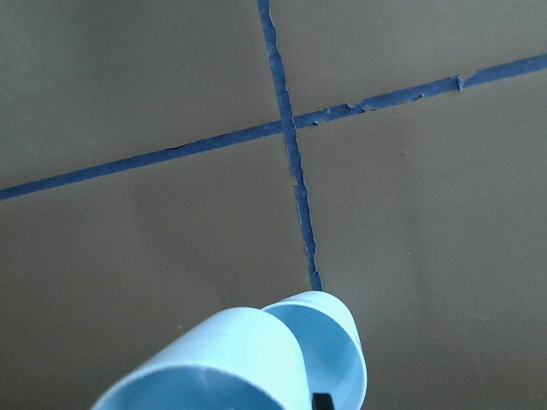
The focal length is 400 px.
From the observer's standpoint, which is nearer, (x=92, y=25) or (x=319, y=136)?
(x=319, y=136)

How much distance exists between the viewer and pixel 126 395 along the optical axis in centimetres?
13.4

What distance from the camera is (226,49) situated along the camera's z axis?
322 mm

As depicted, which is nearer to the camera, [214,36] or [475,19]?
[475,19]

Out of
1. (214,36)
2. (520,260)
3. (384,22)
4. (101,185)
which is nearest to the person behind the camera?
(520,260)

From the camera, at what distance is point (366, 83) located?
295 mm

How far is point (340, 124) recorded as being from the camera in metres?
0.299

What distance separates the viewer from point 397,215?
28.9 centimetres

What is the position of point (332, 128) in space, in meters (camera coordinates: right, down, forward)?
(0.044, -0.057, 0.301)

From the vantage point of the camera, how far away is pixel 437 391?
0.282 meters

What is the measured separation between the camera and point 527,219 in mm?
268

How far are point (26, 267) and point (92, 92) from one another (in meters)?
0.176

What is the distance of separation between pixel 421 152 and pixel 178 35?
8.66 inches

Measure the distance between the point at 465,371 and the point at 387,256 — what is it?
0.095m

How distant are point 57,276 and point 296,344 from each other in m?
0.291

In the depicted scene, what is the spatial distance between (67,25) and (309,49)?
0.228 m

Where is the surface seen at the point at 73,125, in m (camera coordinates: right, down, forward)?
(-0.182, -0.071, 0.358)

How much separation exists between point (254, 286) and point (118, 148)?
0.556 ft

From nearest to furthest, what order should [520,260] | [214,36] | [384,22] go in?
1. [520,260]
2. [384,22]
3. [214,36]

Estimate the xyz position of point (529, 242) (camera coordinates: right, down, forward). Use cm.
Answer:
(17.3, 2.6, 26.8)

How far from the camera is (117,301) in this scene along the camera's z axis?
34.6 cm

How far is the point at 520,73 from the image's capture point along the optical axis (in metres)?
0.270

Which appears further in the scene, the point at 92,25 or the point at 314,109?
the point at 92,25
